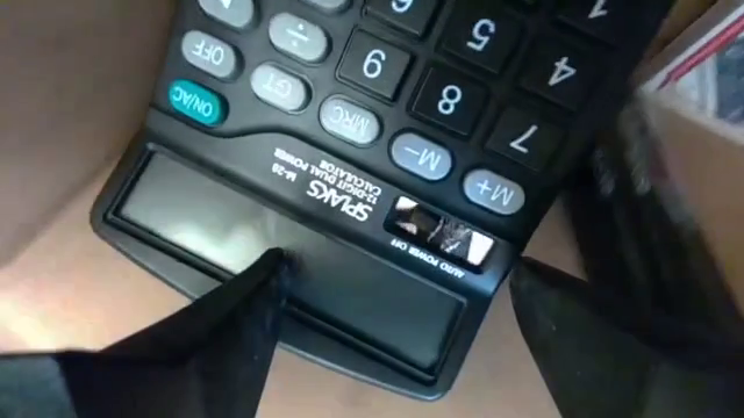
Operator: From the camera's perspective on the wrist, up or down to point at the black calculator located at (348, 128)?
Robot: up
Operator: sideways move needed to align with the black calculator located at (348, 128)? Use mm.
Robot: left 17
